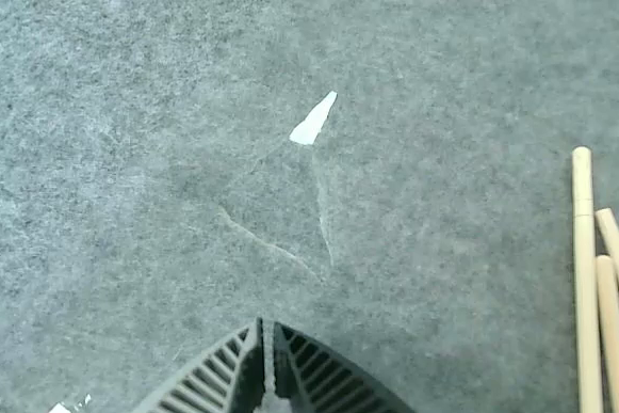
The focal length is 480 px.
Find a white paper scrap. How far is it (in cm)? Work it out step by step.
Location: (312, 120)
Endpoints: (297, 143), (337, 93)
Apparent span = √((337 - 297)² + (143 - 93)²) = 64 px
Real span ≈ 2.5 cm
Depth = focal length × real span / apparent span = 480 × 2.5 / 64 = 18.8 cm
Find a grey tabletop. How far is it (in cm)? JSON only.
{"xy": [111, 193], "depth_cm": 17.4}
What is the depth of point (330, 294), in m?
0.16
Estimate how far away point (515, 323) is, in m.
0.16
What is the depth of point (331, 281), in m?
0.16
